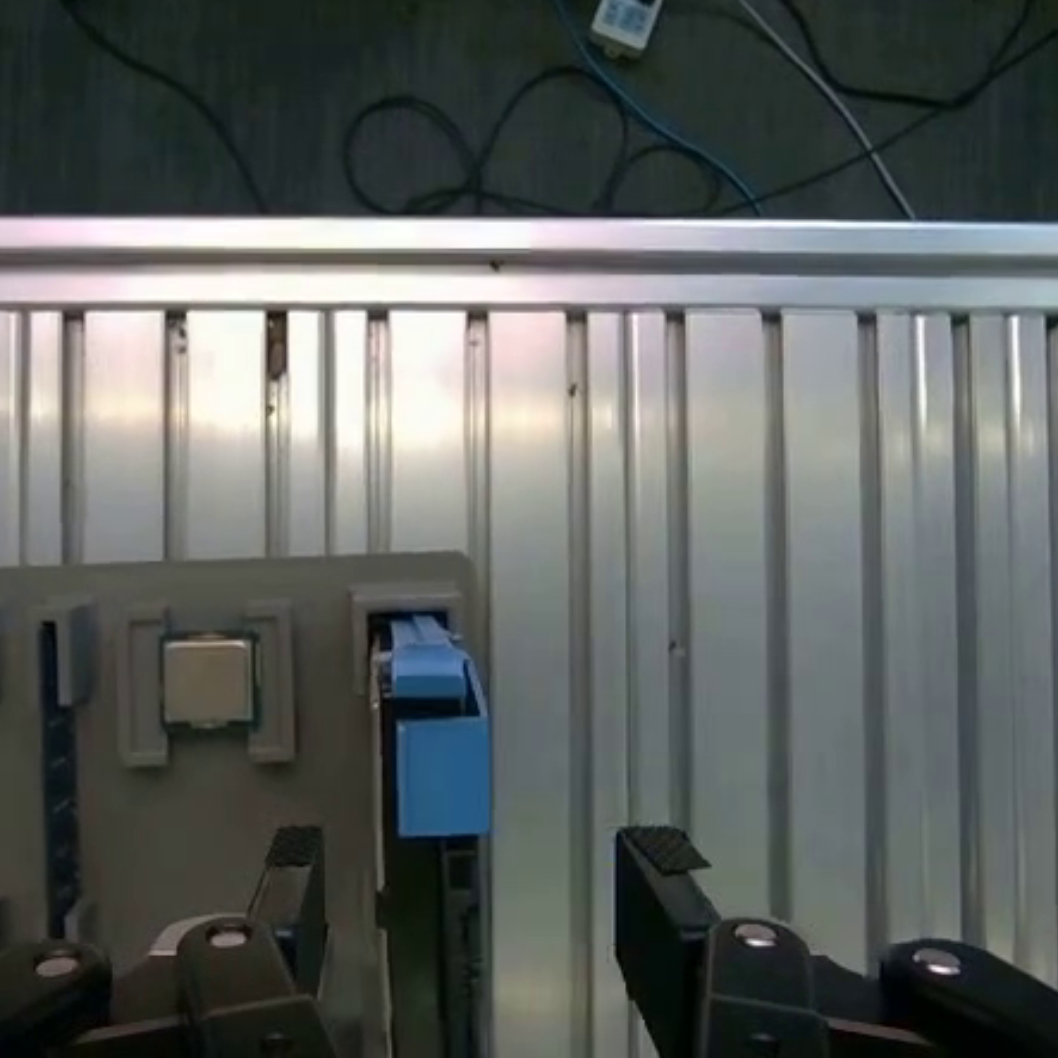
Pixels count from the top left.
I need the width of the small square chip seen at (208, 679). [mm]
33 mm

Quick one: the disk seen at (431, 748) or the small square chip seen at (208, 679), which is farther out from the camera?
the small square chip

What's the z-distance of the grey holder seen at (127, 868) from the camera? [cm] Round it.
36 cm

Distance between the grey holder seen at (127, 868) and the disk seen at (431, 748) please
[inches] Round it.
8 in

